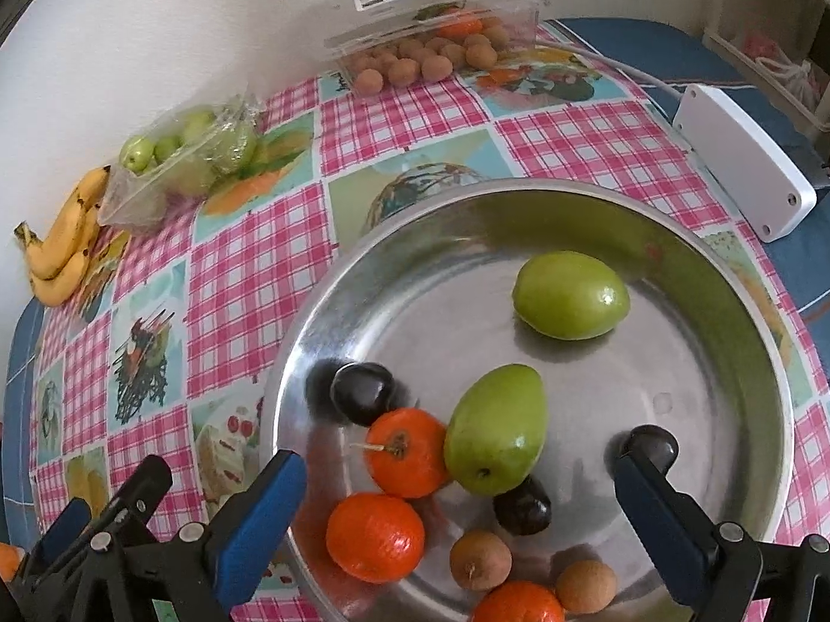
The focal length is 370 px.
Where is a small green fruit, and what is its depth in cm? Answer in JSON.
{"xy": [568, 295], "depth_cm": 14.4}
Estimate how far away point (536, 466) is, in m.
0.156
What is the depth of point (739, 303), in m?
0.133
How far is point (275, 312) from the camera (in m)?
0.201
